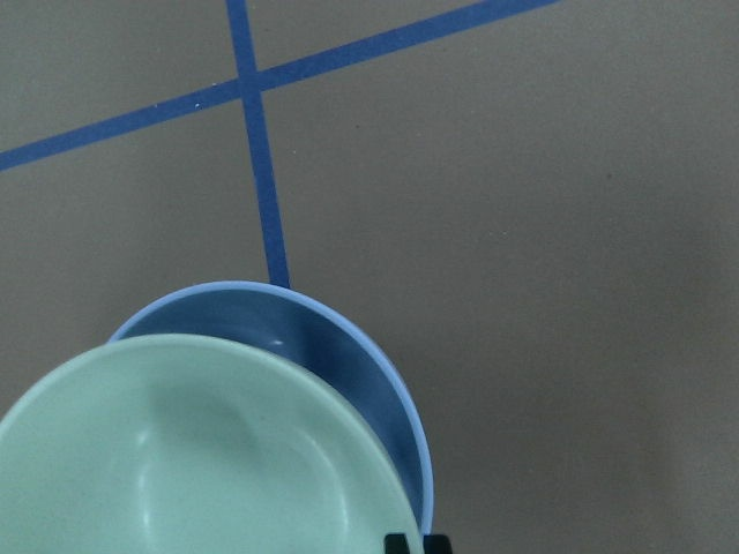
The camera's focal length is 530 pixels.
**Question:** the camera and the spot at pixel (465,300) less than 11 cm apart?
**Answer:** No

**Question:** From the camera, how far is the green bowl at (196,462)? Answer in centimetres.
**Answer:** 18.9 cm

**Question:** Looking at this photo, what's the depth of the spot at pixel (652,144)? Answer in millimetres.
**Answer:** 207 mm

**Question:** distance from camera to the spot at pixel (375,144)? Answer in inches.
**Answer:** 9.2 in

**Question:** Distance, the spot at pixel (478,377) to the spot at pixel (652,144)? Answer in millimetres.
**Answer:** 114 mm

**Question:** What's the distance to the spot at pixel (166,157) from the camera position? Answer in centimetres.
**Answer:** 26.1 cm

